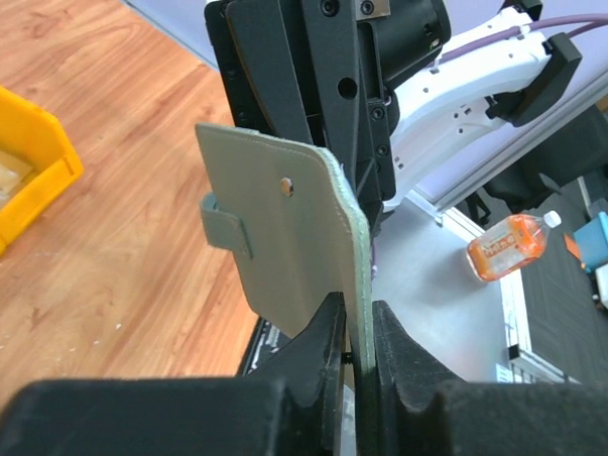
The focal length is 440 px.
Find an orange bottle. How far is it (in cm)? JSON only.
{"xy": [508, 246], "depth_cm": 88.7}
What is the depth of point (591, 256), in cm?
391.4
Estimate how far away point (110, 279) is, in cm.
46.9
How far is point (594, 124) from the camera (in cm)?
241.8
